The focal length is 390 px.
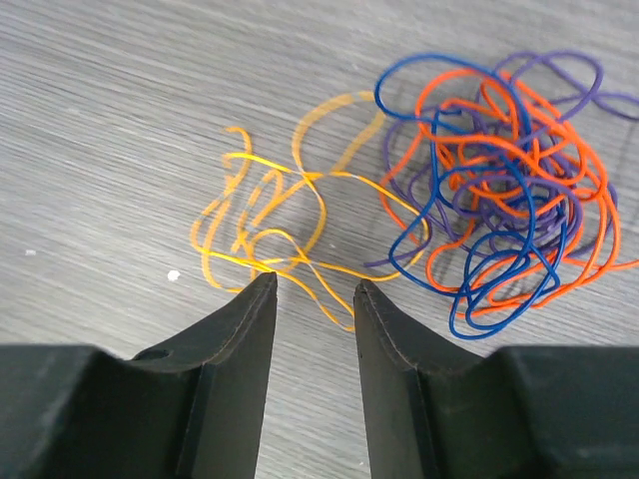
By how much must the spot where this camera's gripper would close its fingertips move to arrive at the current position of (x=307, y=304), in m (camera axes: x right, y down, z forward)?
(-0.004, 0.014, 0.040)

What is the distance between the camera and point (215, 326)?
94mm

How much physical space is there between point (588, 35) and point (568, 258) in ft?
0.31

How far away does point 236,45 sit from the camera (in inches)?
7.10

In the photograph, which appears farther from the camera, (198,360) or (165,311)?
(165,311)

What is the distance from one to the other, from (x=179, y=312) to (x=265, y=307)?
0.10m

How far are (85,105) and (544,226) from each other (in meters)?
0.22

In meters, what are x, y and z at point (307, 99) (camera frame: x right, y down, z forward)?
(-0.006, -0.064, 0.179)

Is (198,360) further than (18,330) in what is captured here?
No

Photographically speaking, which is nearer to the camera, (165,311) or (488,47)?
(488,47)

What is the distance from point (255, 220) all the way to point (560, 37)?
15.5 cm

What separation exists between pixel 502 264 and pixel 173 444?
0.474 ft

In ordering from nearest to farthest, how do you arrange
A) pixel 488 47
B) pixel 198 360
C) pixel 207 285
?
1. pixel 198 360
2. pixel 488 47
3. pixel 207 285

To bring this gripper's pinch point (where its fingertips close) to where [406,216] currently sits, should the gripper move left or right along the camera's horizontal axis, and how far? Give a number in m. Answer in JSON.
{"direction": "right", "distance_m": 0.042}

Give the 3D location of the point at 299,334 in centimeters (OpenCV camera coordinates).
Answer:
(-1.1, 4.7, 19.2)

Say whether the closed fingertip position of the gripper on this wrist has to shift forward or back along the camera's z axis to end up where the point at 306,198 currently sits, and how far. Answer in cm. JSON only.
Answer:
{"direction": "forward", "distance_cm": 3.5}

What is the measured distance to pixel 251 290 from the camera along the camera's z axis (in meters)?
0.13

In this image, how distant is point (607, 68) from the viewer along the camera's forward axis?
0.535ft

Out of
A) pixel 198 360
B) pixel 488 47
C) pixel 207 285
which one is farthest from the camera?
pixel 207 285

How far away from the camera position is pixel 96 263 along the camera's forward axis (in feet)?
0.66

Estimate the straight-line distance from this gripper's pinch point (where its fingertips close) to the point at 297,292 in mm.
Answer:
42

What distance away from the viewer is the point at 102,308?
20.3 cm

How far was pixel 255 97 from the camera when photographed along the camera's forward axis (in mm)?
182

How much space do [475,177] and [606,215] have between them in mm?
61

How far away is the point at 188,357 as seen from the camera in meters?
0.07

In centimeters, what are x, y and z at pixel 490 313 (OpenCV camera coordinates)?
(7.8, 3.5, 18.0)

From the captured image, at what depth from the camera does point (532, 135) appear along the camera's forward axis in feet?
0.41
